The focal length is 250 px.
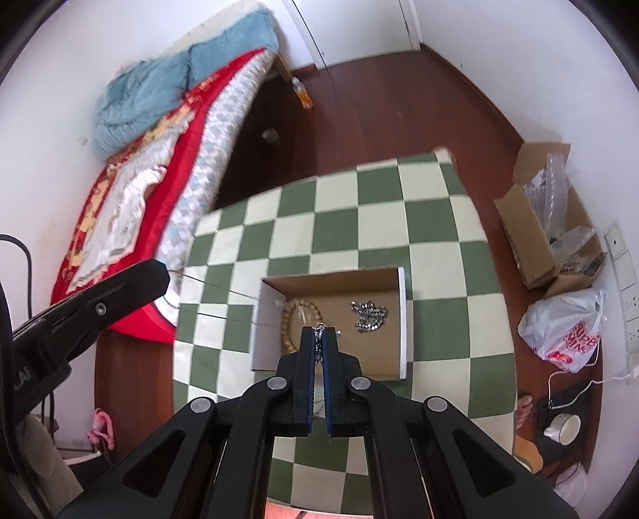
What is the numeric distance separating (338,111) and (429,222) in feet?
4.138

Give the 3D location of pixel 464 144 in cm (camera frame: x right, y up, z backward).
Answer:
(66.9, 58.0, -87.1)

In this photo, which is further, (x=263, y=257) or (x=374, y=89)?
(x=374, y=89)

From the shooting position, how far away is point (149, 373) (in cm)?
101.6

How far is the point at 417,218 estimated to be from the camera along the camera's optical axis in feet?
1.141

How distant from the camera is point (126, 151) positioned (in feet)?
4.276

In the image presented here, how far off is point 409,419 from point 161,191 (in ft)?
2.647

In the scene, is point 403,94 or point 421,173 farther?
point 403,94

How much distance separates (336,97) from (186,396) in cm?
171.0

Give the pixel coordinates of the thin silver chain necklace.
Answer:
(318, 330)

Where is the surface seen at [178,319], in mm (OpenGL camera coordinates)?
(-291, -100, -450)

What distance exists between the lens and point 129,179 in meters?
0.912

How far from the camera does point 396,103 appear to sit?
3.655ft

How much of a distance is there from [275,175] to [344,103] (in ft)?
2.201

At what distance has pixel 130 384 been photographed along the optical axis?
3.461ft

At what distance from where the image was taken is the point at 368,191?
1.304 ft

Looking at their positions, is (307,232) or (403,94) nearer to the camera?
(307,232)

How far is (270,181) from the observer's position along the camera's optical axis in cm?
117.7
